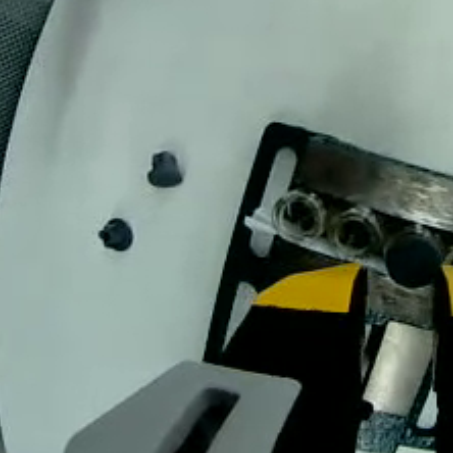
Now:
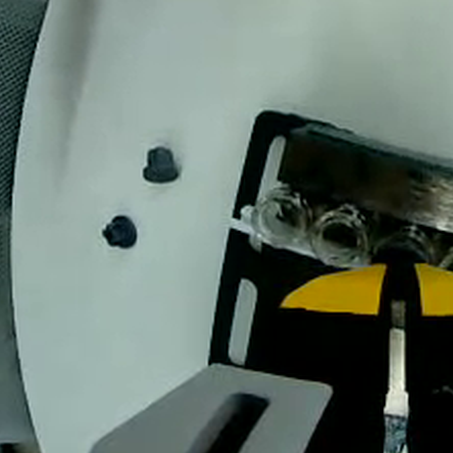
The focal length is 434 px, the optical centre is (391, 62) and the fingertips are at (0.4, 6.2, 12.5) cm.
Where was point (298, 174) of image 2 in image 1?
[315, 178]
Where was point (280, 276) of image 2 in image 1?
[270, 278]
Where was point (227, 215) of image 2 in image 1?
[231, 219]
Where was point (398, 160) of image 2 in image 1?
[405, 167]
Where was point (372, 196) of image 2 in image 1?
[381, 199]
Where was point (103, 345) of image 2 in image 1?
[87, 348]
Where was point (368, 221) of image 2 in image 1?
[379, 220]
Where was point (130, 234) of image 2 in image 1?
[126, 237]
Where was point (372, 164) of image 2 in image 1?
[381, 170]
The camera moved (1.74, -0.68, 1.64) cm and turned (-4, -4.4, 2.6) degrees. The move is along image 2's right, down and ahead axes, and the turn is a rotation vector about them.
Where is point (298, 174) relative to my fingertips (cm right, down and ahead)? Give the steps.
Same point in image 1: (315, 178)
Lens distortion: small
With the camera's turn undone = (315, 178) rotated by (4, 4.4, -2.6) degrees = (354, 148)
Shift in x = 354 − 298 = 56 px
Pixels from centre = 354 − 391 = -37 px
Depth = (focal length × move right − pixels from centre × move ahead) / shift = (434 × 1.74 − (-37) × 1.64) / 56 = (755.16 − (-60.68)) / 56 = 815.84 / 56 = 14.6 cm
Right of the camera ≈ -3.2 cm
Down from the camera ≈ 3.9 cm
Offset = (right, down, depth) − fingertips = (-3.2, 3.9, 14.6) − (0.4, 6.2, 12.5) = (-3.6, -2.3, 2.1) cm
Would the fingertips close on that exact spot? no
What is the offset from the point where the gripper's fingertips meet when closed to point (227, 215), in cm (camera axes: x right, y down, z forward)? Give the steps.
Same point in image 1: (231, 219)
Lens distortion: large, but it mostly cancels out here
With the camera's turn undone = (231, 219) rotated by (4, 4.4, -2.6) degrees = (277, 188)
Shift in x = 277 − 227 = 50 px
Pixels from centre = 277 − 391 = -114 px
Depth = (focal length × move right − pixels from centre × move ahead) / shift = (434 × 1.74 − (-114) × 1.64) / 50 = (755.16 − (-186.96)) / 50 = 942.12 / 50 = 18.8 cm
Right of the camera ≈ -7.9 cm
Down from the camera ≈ 7.3 cm
Offset = (right, down, depth) − fingertips = (-7.9, 7.3, 18.8) − (0.4, 6.2, 12.5) = (-8.3, 1.1, 6.3) cm
Would the fingertips close on that exact spot? no
